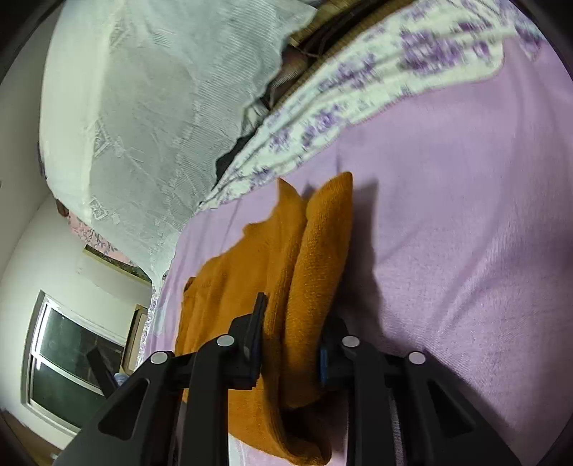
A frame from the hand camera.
depth of the spot at pixel <390, 162> (metres): 0.121
the spot at pixel <406, 108> compared to the spot at pixel <116, 328>, nearer: spot at pixel <406, 108>
the spot at pixel <303, 100> camera distance (metres): 0.261
lens-to-spot at pixel <246, 65> distance (metres): 0.384
real distance the spot at pixel <390, 162> to the spot at pixel <406, 209> (metres): 0.040
straight-line distance the spot at pixel <246, 65> to the spot at pixel <341, 218> (metres): 0.506
depth of the spot at pixel <341, 218> (metres): 0.108
